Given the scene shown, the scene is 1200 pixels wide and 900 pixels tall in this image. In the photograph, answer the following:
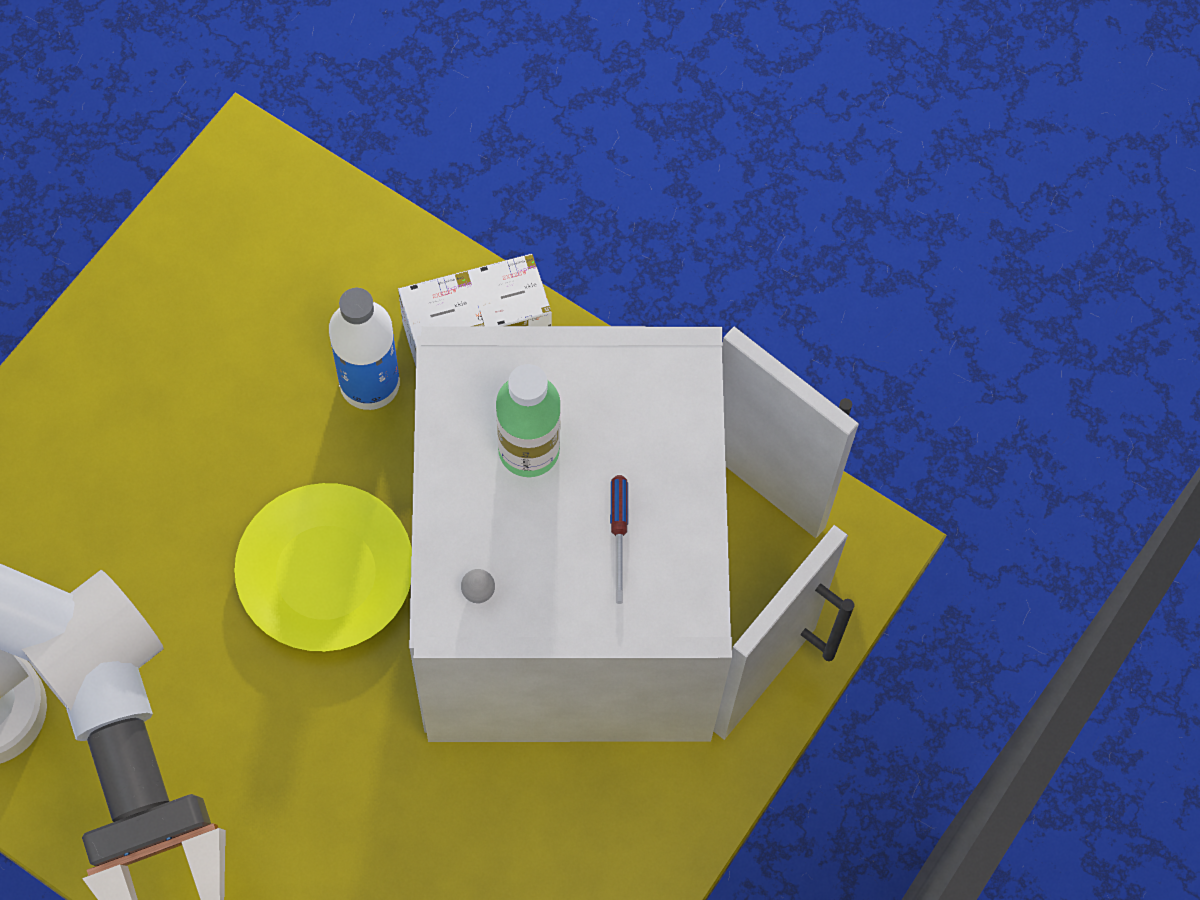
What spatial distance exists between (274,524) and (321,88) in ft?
4.503

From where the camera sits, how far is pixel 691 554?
1.890 metres

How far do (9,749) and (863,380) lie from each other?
4.969 feet

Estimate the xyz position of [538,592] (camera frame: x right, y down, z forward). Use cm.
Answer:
(-4.9, 11.5, 187.5)

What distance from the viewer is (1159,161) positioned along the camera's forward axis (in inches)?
132.44

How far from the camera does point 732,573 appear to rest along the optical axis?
2152 millimetres

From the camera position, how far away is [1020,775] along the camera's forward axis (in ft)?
4.898

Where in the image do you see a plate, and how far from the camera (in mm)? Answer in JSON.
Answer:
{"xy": [323, 567], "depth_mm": 2141}

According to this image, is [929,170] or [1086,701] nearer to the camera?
[1086,701]

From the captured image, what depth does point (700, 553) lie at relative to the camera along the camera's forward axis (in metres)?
1.890

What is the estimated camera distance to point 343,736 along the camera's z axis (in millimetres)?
2085

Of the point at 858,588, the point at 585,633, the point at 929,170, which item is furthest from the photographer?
the point at 929,170

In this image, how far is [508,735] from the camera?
6.781 feet

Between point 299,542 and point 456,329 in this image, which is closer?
point 456,329

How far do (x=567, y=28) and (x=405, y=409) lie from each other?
4.455ft

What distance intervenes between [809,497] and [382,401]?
0.416 meters

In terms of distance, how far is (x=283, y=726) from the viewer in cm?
208.7

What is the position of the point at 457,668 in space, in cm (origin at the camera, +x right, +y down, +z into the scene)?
(-11.5, 17.6, 187.8)

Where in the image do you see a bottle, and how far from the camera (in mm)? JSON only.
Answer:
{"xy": [528, 422], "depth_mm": 1817}
